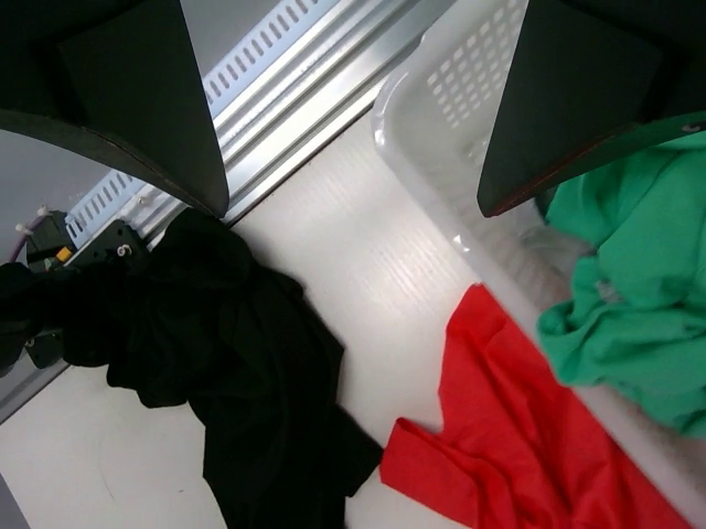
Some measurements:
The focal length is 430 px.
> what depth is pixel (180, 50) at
About 110 mm
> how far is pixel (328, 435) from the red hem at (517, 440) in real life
About 162 mm
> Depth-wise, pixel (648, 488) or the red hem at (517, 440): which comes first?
Pixel (648, 488)
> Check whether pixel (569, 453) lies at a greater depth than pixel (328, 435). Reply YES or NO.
NO
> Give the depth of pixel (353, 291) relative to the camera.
About 386 mm
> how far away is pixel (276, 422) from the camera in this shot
About 369 mm
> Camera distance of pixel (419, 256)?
About 367 mm
